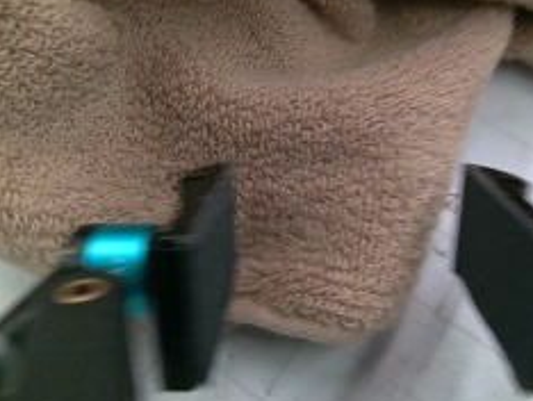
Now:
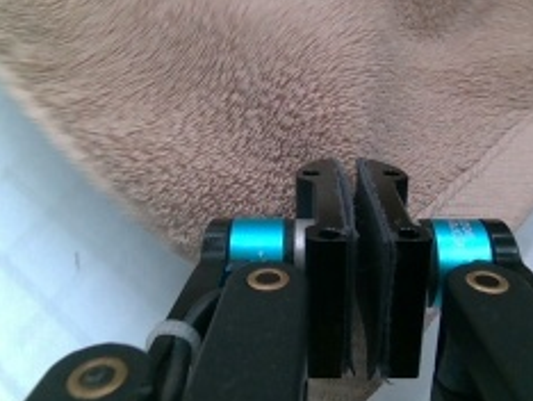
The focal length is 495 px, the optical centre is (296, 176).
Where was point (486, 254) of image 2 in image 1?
on the gripper
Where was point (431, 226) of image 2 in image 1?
on the gripper
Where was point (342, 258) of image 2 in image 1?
on the gripper
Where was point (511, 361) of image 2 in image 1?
on the gripper
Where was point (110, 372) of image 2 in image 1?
on the gripper
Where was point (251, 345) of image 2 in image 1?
on the gripper
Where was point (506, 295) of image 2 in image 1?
on the gripper
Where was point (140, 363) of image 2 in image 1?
on the gripper
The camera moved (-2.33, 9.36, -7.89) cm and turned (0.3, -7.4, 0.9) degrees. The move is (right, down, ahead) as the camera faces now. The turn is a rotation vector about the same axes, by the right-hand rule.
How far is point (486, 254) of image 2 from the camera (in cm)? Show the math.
Same point in image 1: it moves with the camera, so can't triangulate
Estimated depth ≈ 8.0 cm
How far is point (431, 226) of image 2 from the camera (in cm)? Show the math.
Same point in image 1: it moves with the camera, so can't triangulate
Estimated depth ≈ 8.4 cm
